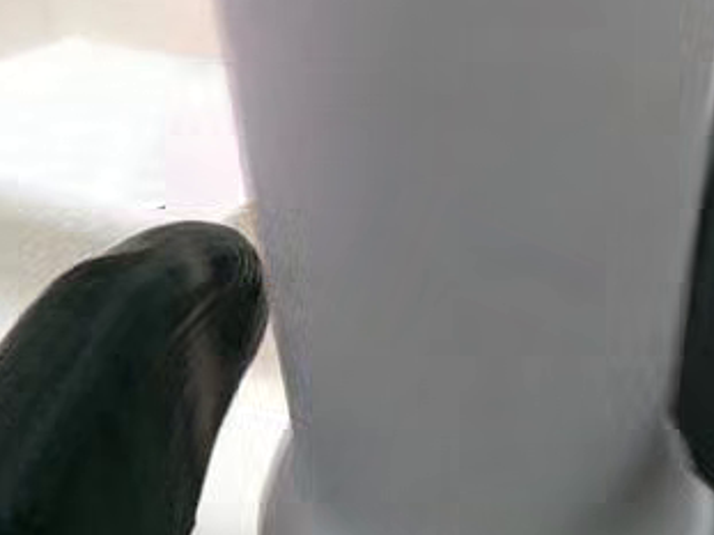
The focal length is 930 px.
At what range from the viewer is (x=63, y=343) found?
7.0cm

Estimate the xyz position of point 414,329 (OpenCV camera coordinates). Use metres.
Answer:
(0.005, 0.005, 0.073)

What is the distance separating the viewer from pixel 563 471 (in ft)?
0.256

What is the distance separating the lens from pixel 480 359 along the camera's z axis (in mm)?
72

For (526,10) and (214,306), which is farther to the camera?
(214,306)

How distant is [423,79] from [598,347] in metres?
0.027

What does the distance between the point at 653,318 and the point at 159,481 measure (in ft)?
0.131

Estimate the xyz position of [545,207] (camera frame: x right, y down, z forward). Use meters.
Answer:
(0.013, -0.004, 0.065)

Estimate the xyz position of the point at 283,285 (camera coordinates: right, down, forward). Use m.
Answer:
(-0.006, 0.001, 0.080)

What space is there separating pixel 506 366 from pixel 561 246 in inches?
0.44

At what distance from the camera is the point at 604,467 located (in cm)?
7.9

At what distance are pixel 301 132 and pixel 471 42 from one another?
16 mm

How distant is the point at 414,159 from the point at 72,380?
1.11 inches

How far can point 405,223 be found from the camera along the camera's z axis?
6.8 centimetres

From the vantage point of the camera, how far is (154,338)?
0.073m

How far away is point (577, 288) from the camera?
6.9 cm

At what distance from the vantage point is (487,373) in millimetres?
73

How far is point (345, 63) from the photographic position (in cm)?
6.1

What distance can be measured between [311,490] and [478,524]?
1.7 centimetres
